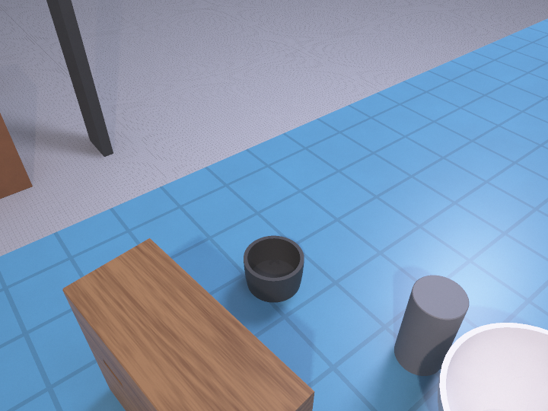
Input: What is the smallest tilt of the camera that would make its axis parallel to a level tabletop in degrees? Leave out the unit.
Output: 42
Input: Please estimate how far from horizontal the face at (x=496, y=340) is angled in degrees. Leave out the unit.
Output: 77
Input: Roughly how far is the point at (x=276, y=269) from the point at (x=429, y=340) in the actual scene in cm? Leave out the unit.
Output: 12.3
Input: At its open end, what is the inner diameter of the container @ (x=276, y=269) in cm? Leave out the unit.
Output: 3.7
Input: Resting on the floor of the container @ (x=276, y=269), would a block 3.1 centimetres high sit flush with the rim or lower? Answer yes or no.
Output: No.
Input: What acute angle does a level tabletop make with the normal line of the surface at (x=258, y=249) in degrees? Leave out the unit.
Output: 2
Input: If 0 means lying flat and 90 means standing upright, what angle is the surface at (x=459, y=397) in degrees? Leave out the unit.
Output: 58
